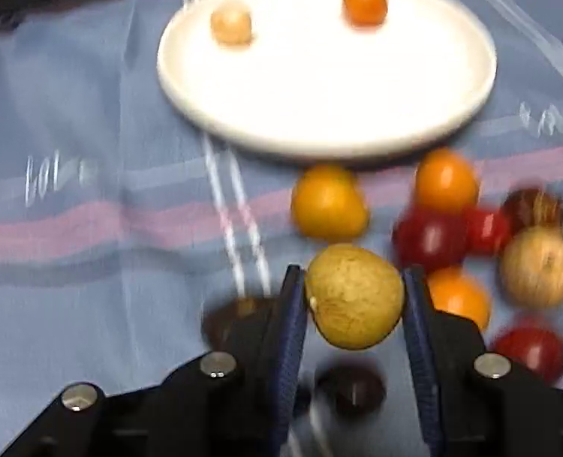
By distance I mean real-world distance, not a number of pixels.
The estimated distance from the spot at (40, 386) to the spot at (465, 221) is 23.7 cm.
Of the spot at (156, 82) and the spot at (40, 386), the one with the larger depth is the spot at (156, 82).
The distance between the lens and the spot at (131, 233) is 25.2 cm.
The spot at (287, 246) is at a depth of 25.3 cm.
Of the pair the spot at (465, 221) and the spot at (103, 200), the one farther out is the spot at (103, 200).
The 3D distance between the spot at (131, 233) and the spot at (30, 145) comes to 12.8 cm.
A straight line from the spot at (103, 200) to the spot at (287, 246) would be 11.4 cm long.
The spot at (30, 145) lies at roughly 30.2 cm from the camera.
